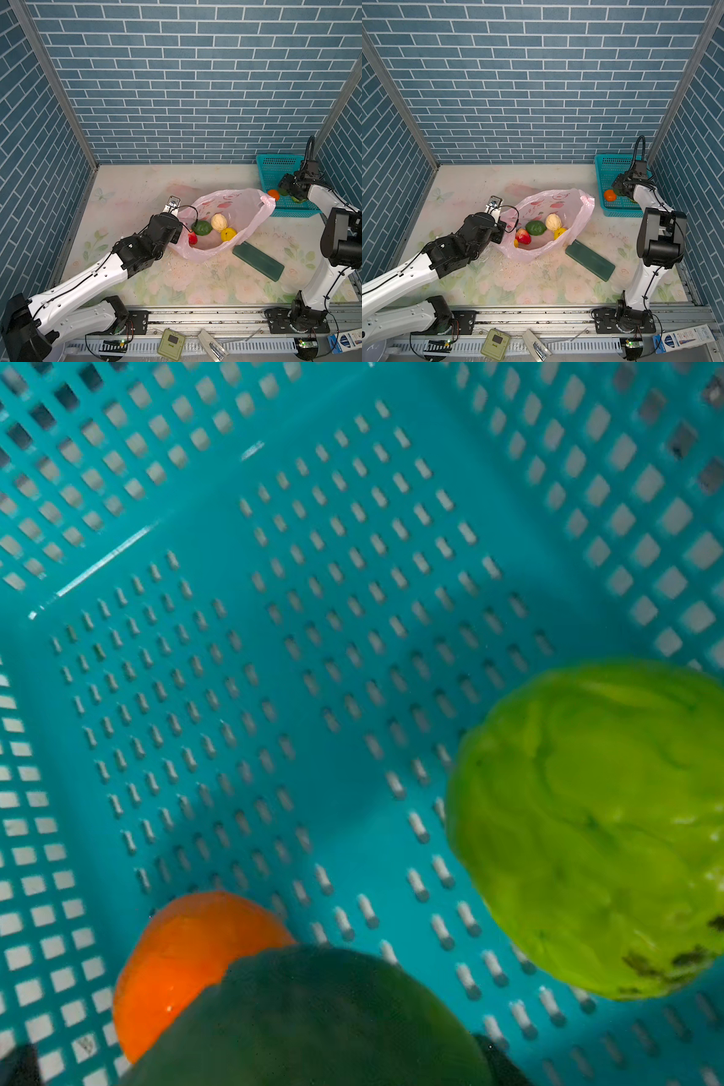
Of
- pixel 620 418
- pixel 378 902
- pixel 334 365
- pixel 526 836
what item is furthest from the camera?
pixel 334 365

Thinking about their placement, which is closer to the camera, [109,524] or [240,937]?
[240,937]

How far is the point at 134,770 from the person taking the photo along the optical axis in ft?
0.691

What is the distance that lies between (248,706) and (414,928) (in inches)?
3.61

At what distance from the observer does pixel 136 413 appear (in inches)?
7.67

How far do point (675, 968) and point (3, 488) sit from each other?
238mm

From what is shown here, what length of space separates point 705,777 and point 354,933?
11.1 centimetres

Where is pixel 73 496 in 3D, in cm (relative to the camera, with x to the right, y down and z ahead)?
(-11.3, -8.4, 20.7)

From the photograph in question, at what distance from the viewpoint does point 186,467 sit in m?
0.218

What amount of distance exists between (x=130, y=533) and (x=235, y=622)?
6.1cm

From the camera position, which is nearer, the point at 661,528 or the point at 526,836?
the point at 526,836

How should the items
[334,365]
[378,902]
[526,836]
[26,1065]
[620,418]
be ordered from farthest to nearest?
[334,365] → [378,902] → [620,418] → [526,836] → [26,1065]

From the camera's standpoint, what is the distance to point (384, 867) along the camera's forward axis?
0.640 feet

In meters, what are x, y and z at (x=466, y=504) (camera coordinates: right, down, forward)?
(0.034, -0.072, 0.215)

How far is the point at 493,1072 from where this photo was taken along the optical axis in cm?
8.9

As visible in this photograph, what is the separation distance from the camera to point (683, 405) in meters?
0.148

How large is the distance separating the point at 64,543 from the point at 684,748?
8.43 inches

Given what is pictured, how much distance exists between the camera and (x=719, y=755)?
127 millimetres

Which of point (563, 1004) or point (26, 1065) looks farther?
point (563, 1004)

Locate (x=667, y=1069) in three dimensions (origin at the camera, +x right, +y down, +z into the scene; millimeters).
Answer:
(82, 90, 178)

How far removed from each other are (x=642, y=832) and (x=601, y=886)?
0.013 meters

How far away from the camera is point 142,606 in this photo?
0.224 metres

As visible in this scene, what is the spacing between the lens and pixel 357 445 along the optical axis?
0.224m
